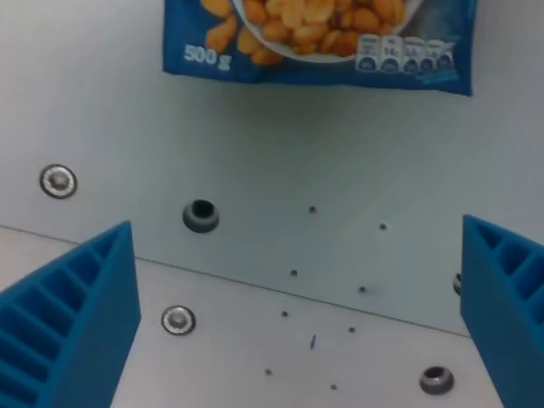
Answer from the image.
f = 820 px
From where this photo was taken, how far away is point (97, 49)? Round it. 38 cm
is point (300, 178) further away than 20 cm from cam
Write 1 for yes and 0 for no. 1
distance from point (300, 178) to point (92, 89)? Round it. 11 cm
